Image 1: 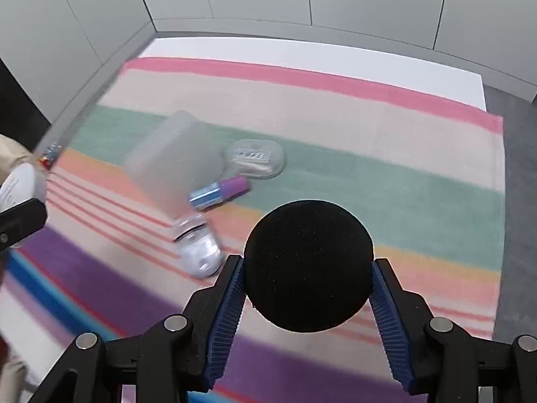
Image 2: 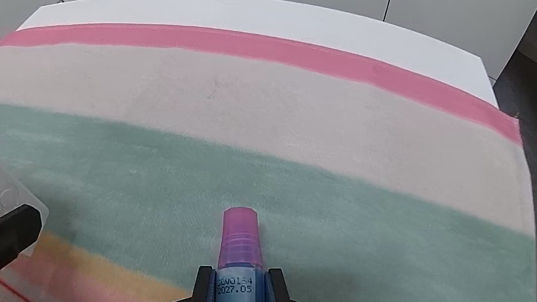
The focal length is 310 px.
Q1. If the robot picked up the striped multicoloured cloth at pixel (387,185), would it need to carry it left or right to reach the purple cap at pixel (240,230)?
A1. Left.

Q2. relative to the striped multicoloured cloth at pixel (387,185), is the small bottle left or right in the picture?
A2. Left.

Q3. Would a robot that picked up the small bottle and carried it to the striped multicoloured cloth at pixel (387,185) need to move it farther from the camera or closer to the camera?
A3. Farther.

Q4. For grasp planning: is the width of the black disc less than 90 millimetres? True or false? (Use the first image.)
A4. True.

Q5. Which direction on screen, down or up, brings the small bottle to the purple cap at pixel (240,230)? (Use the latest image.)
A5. Up.

